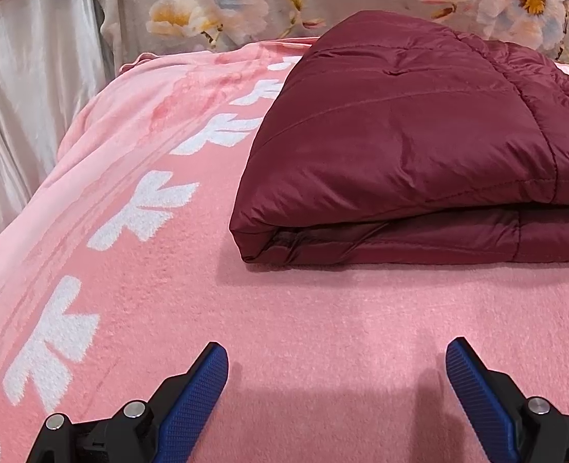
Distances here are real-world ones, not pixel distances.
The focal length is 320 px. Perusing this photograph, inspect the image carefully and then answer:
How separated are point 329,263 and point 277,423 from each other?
0.09 m

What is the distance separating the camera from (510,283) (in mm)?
127

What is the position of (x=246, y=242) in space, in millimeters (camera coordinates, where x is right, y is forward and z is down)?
(-20, 165, 5)

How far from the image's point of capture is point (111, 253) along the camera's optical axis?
0.23 m

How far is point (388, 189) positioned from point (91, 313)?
205 mm

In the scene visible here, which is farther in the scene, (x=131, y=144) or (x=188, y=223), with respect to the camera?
(x=131, y=144)

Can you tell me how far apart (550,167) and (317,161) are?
0.350 ft

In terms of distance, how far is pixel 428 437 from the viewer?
90 millimetres

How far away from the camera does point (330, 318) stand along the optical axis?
0.474 ft

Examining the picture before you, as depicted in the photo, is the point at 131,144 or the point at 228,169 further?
the point at 131,144

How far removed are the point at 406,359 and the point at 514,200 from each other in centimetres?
8.7

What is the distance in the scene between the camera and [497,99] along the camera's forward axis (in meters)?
0.12

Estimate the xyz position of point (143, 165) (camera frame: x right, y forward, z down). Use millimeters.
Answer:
(-175, 358, -82)

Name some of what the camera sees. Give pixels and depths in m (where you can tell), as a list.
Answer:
- dark red quilted jacket (438, 147): 0.119 m
- pink blanket (335, 311): 0.147 m
- white satin curtain (11, 74)

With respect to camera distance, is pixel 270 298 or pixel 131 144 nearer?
pixel 270 298

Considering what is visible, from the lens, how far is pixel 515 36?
1.356 feet

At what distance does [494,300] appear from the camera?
4.88 inches

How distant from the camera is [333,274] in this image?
6.45 inches
